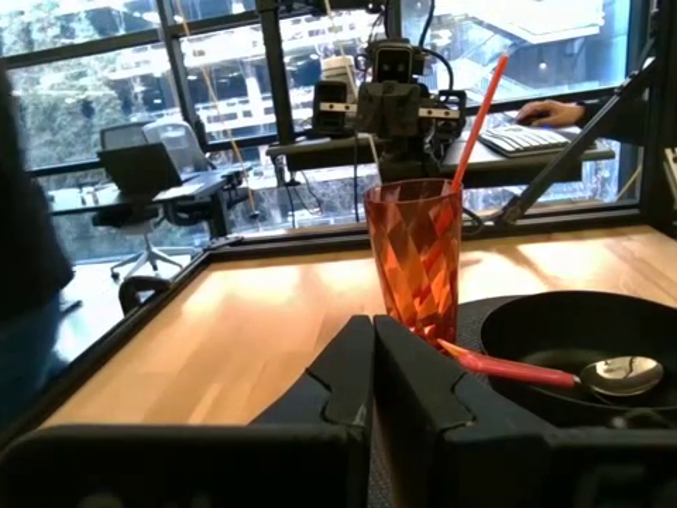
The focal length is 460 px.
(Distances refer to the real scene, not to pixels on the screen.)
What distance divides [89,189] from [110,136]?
1.964ft

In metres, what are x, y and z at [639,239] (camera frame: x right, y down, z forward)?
(0.440, -0.021, 0.672)

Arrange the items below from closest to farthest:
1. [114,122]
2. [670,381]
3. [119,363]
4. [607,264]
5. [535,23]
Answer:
[670,381], [119,363], [607,264], [535,23], [114,122]

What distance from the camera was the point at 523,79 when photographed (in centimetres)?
304.2

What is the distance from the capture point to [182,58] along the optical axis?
10.397 ft

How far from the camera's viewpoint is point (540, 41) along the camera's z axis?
116.51 inches

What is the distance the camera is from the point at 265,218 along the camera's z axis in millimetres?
3005

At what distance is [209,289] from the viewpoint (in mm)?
682

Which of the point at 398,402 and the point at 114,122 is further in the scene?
the point at 114,122

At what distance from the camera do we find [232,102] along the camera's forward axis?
324.6 centimetres

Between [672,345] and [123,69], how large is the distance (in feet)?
11.927

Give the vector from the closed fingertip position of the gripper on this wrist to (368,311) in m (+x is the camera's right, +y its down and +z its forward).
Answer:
(0.028, 0.049, 0.445)

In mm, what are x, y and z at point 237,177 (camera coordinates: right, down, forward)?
(-536, -405, 2409)

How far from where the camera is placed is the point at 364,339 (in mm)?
89

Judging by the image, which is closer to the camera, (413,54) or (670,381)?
(670,381)

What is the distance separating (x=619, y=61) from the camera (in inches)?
116.67

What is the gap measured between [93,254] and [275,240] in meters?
3.181

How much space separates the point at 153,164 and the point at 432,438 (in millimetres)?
2374

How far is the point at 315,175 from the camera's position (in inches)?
48.20

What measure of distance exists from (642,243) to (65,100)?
3.751 m

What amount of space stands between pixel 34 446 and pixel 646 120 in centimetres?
82.5

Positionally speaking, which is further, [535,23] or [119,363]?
[535,23]

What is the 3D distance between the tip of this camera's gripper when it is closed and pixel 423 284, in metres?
0.318

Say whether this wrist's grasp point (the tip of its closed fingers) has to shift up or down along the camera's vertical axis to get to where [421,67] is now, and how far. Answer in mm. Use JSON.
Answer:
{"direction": "up", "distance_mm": 252}

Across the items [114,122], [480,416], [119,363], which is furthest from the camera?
[114,122]

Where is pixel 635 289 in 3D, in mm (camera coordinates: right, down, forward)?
(343, 42, 531)

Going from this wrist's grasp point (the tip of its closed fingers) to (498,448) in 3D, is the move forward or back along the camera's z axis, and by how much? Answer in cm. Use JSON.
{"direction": "back", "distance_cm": 6.5}
